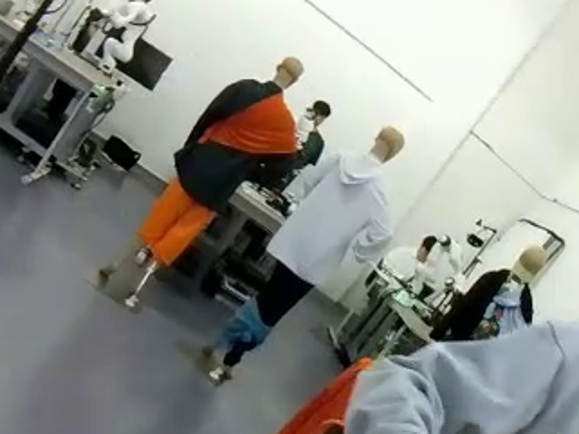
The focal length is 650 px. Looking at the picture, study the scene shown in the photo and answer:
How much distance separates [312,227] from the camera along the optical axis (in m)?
3.500

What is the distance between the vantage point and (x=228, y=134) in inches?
138.72

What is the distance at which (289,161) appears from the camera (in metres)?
3.819

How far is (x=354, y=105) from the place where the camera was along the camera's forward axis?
568.7 centimetres

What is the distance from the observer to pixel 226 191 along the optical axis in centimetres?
362.2

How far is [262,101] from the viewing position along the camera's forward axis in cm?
348.1

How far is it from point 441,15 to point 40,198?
355.1 centimetres

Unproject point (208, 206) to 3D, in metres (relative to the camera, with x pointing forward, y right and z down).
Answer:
(3.663, -0.457, -0.063)

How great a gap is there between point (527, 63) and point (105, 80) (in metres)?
3.475

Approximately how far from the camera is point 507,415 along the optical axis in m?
0.715

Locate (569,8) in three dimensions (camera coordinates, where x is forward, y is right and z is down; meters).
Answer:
(5.185, 2.420, -1.873)

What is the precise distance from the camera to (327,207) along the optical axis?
136.74 inches

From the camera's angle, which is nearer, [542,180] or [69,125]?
[69,125]

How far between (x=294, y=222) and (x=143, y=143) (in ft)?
9.484

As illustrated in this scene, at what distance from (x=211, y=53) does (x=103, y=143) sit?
4.367 ft

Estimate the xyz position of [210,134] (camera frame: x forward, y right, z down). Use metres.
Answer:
(3.552, -0.435, -0.457)

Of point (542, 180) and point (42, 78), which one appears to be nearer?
point (42, 78)

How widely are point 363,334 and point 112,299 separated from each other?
2.286 m

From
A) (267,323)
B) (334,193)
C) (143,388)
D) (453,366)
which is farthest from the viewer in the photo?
(267,323)

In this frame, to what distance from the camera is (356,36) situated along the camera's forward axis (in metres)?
5.485

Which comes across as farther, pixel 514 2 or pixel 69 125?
pixel 514 2

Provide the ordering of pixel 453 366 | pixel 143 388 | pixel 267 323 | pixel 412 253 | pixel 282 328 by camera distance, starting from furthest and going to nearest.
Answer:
1. pixel 412 253
2. pixel 282 328
3. pixel 267 323
4. pixel 143 388
5. pixel 453 366

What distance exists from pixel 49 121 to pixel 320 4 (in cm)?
246.4
